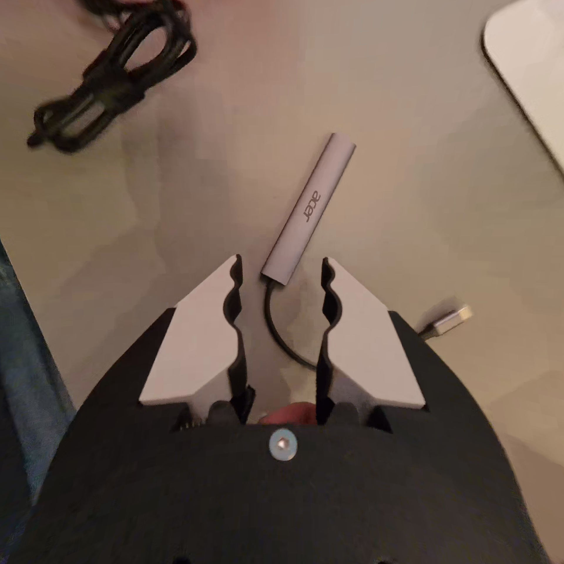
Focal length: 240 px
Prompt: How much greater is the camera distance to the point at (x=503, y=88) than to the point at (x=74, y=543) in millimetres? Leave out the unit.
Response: 165

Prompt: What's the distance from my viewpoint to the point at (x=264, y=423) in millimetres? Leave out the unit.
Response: 165

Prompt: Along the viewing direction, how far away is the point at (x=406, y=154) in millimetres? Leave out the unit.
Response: 191

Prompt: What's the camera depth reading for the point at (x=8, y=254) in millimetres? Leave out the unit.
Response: 163

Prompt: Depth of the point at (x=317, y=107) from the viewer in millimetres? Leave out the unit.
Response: 190

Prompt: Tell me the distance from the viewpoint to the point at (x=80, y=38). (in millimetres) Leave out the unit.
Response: 182

